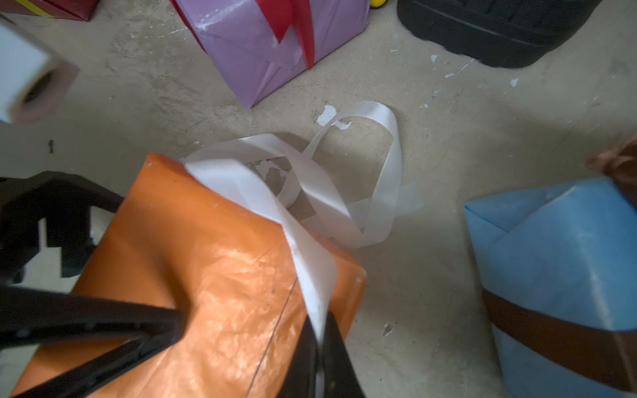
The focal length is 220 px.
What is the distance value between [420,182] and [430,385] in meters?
0.138

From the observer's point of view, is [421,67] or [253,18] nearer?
[253,18]

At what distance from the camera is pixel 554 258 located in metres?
0.103

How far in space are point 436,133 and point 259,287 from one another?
0.600ft

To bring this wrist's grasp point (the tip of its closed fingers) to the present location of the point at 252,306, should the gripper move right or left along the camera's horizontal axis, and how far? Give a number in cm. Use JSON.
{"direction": "left", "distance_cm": 3.0}

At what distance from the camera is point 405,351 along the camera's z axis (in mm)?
162

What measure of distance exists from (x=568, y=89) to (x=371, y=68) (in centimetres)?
16.9

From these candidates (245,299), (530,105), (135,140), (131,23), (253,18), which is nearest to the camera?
(245,299)

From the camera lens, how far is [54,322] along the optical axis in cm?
7.2

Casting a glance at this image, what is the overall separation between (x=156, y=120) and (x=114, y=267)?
0.163 metres

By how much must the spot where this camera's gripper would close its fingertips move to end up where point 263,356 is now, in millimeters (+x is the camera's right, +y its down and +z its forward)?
(-24, 14, 2)

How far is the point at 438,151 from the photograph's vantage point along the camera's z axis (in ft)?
0.626

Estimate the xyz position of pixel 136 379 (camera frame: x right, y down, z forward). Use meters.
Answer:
(-0.086, 0.080, 0.106)

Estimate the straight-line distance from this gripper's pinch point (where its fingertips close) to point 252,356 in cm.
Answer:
3.3

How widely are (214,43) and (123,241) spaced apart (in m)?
0.126

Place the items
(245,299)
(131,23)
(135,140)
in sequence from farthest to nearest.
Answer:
(131,23) > (135,140) > (245,299)

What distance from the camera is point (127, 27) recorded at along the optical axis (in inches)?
9.91

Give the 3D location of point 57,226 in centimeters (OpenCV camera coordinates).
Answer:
(-17.0, 1.7, 14.6)

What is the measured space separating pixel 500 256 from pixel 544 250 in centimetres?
2.8

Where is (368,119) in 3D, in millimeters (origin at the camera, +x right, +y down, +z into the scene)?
(46, -67, 202)

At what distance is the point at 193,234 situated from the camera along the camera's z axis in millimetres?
110

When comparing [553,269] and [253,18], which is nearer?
[553,269]

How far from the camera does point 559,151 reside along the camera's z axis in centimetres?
18.2

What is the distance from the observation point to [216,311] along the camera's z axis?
0.340 ft

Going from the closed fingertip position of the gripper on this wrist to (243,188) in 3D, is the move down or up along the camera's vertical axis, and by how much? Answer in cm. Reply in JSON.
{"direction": "up", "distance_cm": 5.5}

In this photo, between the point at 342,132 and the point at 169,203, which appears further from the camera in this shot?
the point at 342,132

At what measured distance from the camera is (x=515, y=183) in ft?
0.591
